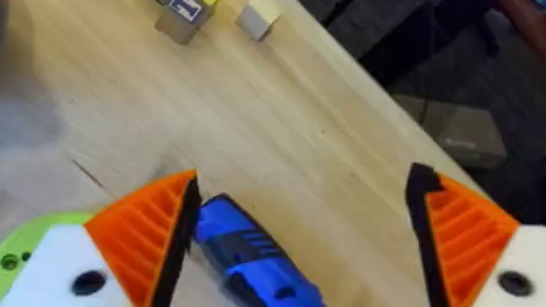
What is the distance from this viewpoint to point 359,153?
0.476 meters

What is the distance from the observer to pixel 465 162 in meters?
1.977

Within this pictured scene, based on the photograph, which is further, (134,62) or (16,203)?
(134,62)

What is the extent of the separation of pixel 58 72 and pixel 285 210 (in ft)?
0.702

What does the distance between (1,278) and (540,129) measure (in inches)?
116.13

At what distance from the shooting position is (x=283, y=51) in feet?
1.571

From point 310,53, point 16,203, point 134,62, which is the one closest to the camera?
point 16,203

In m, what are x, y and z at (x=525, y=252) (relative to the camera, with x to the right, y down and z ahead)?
(0.071, 0.028, 0.122)

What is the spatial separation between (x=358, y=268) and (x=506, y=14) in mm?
1060

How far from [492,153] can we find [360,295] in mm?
1783

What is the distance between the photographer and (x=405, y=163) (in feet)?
1.666

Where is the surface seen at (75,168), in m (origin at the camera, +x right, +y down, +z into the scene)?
(-0.141, 0.011, 0.327)

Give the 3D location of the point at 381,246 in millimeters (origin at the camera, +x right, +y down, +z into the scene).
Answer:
(108, 93, 441)

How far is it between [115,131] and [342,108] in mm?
243

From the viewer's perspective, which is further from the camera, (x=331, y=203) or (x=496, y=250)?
(x=331, y=203)

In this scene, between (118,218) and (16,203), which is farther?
(16,203)

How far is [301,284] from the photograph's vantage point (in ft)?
1.088

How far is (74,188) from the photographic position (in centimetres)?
32.0

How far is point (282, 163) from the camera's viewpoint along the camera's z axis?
42.0 centimetres

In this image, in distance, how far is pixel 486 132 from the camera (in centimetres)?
198.7

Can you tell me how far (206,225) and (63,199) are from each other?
0.324 ft

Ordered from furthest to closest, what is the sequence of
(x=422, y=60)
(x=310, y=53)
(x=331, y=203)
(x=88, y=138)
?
(x=422, y=60)
(x=310, y=53)
(x=331, y=203)
(x=88, y=138)

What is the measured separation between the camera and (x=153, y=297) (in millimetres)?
119
